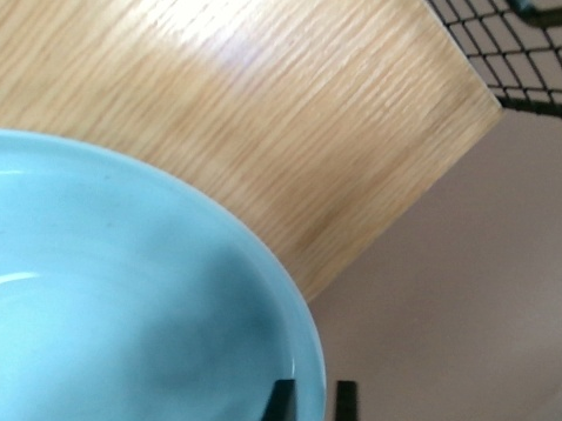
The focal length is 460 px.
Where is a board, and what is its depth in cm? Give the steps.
Position in the image: (266, 102)
Edges: (35, 131), (487, 131)
Span in the image = 487 − 35 = 452 px
Physical span ≈ 14.7 cm
Distance = focal length × physical span / span in the image = 460 × 14.7 / 452 = 15.0 cm
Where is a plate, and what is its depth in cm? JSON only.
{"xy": [113, 315], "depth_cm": 15.6}
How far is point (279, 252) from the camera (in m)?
0.165
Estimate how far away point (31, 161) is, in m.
0.134
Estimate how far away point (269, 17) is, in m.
0.137
